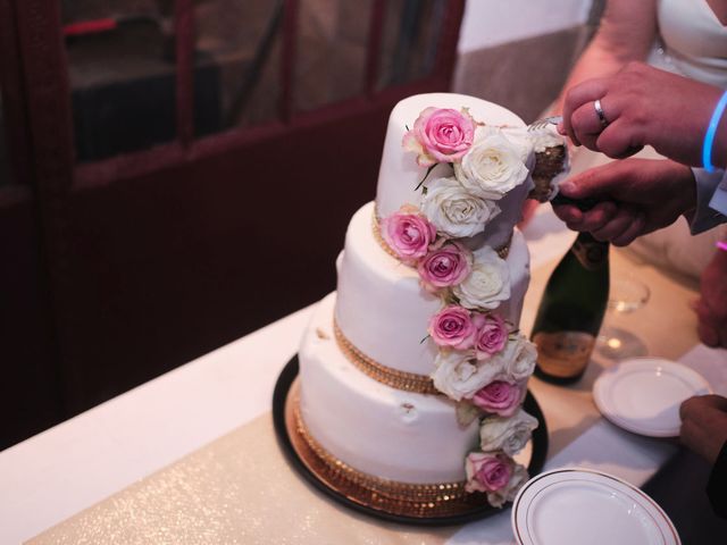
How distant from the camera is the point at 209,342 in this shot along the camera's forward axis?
8.16ft

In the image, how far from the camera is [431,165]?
0.95 m

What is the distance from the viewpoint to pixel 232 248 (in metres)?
2.38

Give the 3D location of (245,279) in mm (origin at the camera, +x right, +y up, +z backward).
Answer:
(-381, -24, -2492)

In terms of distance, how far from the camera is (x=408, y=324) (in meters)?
1.04

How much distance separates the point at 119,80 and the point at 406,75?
3.24ft

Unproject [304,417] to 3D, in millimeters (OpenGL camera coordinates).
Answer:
(-93, -229, -1218)

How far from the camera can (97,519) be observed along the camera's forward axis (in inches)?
41.9

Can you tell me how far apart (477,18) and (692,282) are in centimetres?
132

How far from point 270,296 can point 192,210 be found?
0.51 m

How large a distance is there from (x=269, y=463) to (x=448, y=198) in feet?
1.70

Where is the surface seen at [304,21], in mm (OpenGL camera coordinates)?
(-194, 833, -2545)

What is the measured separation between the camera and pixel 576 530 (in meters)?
1.02

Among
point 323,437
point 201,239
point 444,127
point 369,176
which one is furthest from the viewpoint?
point 369,176

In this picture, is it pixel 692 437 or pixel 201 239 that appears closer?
pixel 692 437

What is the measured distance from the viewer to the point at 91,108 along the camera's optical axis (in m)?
2.30

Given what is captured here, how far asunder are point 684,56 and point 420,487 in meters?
1.16

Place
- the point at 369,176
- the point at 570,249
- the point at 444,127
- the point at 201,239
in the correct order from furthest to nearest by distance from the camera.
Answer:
1. the point at 369,176
2. the point at 201,239
3. the point at 570,249
4. the point at 444,127

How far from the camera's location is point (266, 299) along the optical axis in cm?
260

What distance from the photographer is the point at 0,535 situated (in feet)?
3.38

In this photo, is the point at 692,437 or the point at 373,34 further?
the point at 373,34

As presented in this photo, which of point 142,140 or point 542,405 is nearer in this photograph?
point 542,405

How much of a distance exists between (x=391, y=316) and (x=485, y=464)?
258mm
